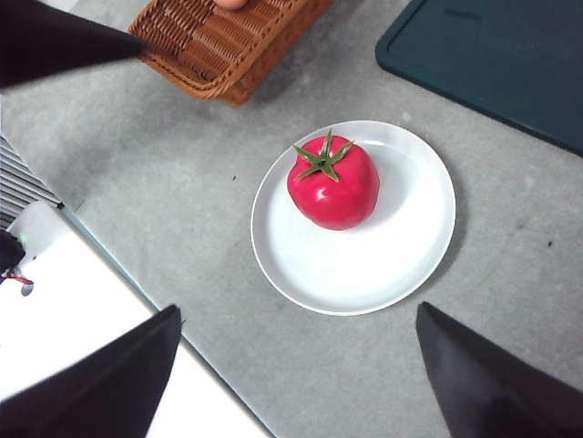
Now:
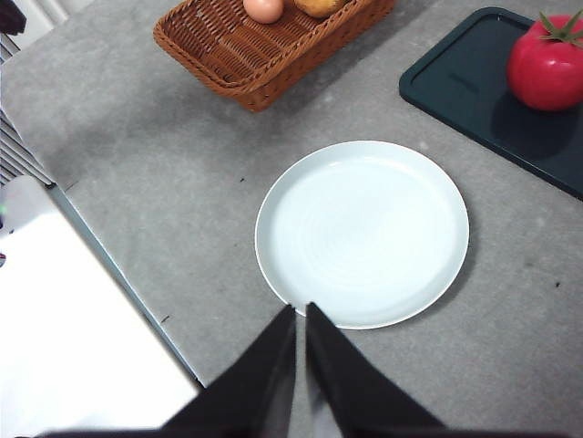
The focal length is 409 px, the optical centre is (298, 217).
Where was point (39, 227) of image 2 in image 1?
[58, 250]
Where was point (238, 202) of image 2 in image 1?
[233, 201]
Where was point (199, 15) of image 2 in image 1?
[167, 13]
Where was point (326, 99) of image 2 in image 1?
[305, 80]
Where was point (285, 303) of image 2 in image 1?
[288, 296]
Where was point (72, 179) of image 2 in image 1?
[79, 199]
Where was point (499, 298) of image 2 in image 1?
[493, 265]
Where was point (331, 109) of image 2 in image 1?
[310, 91]
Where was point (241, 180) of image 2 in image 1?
[234, 178]
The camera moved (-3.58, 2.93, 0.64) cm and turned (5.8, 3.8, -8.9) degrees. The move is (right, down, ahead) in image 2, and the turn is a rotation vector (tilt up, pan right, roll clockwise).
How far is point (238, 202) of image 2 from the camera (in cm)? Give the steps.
In image 1: (233, 201)
Lens distortion: small
Without the rotation = (233, 201) rotated by (-5.8, -3.8, 8.9) degrees = (205, 230)
Disparity in x = 205 − 238 = -33 px
Pixels from centre = 205 − 298 = -93 px
Depth = (focal length × move right − pixels from centre × move ahead) ÷ disparity = (409 × (-3.58) − (-93) × 0.64) ÷ (-33) = (-1464.22 − (-59.52)) ÷ (-33) = -1404.7 ÷ (-33) = 42.6 cm
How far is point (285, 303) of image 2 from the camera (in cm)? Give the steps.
In image 1: (288, 296)
Lens distortion: small
Without the rotation = (288, 296) rotated by (-5.8, -3.8, 8.9) degrees = (244, 336)
Disparity in x = 244 − 285 = -41 px
Pixels from centre = 244 − 298 = -54 px
Depth = (focal length × move right − pixels from centre × move ahead) ÷ disparity = (409 × (-3.58) − (-54) × 0.64) ÷ (-41) = (-1464.22 − (-34.56)) ÷ (-41) = -1429.66 ÷ (-41) = 34.9 cm
